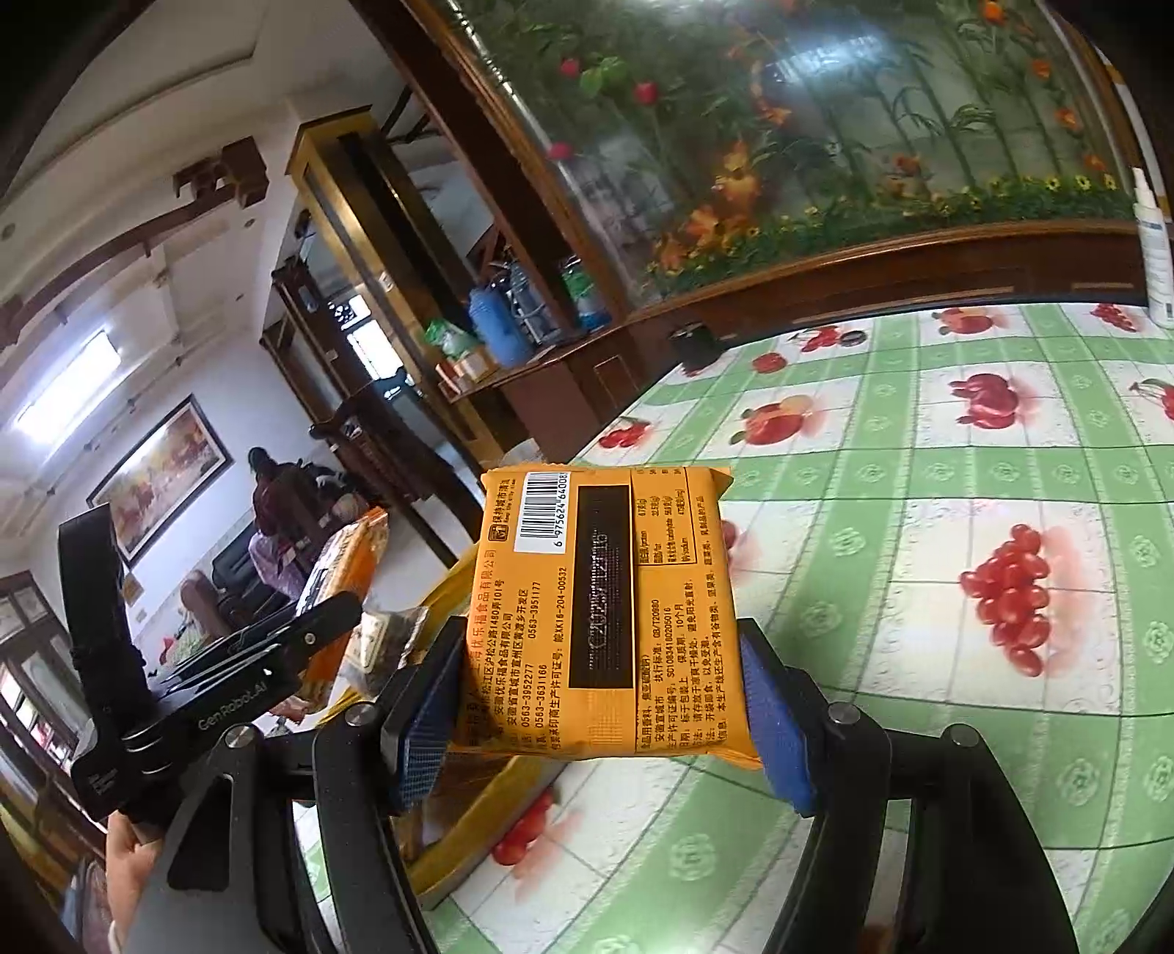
Question: Judging by the image, how wide do you think the yellow-orange packet at column 610, row 617 is?
Answer: 6.5 centimeters

